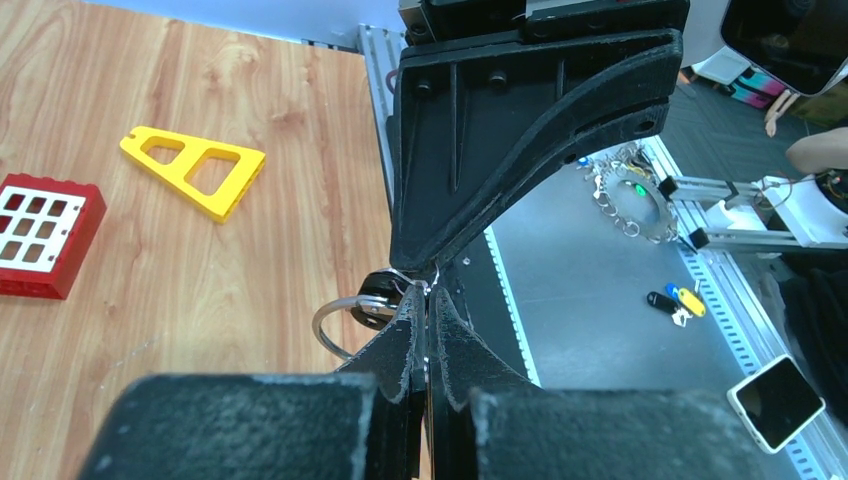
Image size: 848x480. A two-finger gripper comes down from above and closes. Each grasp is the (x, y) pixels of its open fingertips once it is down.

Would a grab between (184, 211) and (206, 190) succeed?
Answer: Yes

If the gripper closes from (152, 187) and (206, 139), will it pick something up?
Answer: Yes

